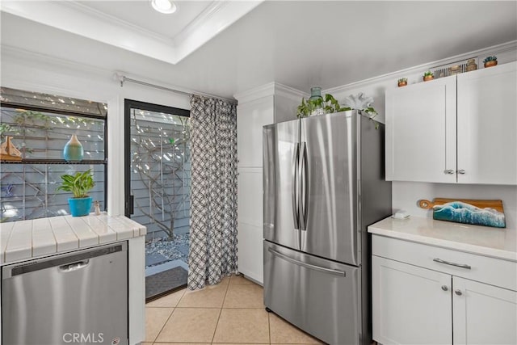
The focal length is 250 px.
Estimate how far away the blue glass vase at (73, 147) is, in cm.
228.3
